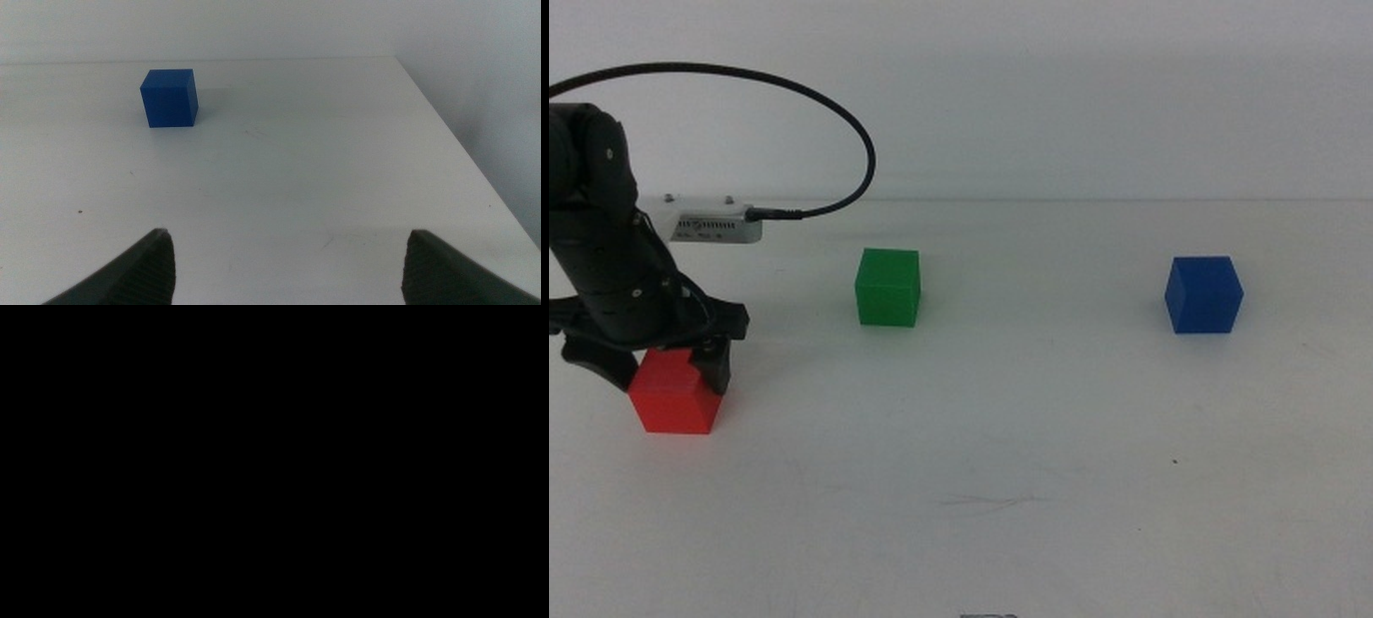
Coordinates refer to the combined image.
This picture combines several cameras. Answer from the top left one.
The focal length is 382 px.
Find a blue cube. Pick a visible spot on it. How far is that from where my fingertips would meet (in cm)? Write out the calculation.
Where the fingertips would meet: pixel (292, 253), depth ≈ 11.9 cm
Blue cube: pixel (170, 98), depth ≈ 43.2 cm
Ahead = object depth - fingertip depth = 43.2 - 11.9 = 31.3 cm
Right of the fingertips ≈ -12.0 cm
Down from the fingertips ≈ -9.1 cm
Distance = sqrt(ahead^2 + right^2 + down^2) = sqrt(31.3^2 + (-12.0)^2 + (-9.1)^2) = 34.7 cm
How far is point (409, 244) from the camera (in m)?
0.114
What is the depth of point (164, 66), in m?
0.612
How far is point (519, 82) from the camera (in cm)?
52.4
